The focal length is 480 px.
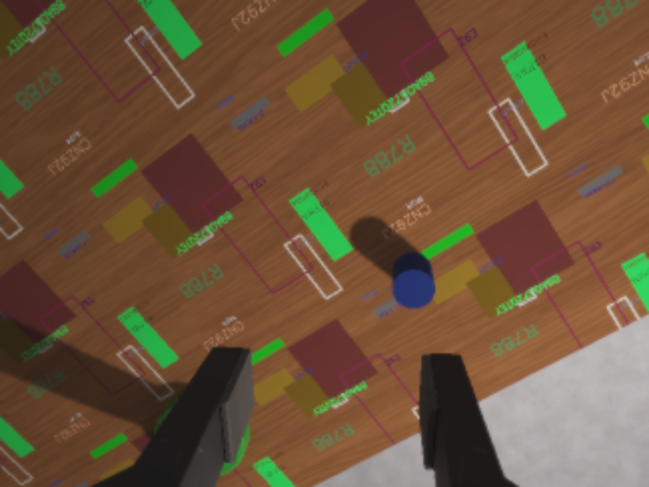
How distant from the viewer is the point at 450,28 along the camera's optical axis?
0.342m

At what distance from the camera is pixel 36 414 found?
537 mm

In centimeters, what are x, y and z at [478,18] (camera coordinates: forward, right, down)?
(33.6, 11.8, -16.9)

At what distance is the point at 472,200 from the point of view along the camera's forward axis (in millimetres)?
386

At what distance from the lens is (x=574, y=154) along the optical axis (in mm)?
360

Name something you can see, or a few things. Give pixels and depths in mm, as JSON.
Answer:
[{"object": "cylinder", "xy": [412, 280], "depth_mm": 380}]

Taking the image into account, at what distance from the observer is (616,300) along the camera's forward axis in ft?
1.307

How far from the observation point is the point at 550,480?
1.387 metres

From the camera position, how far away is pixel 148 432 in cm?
52.5

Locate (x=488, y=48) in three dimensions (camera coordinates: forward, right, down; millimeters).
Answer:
(342, 128, -149)

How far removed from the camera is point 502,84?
350mm
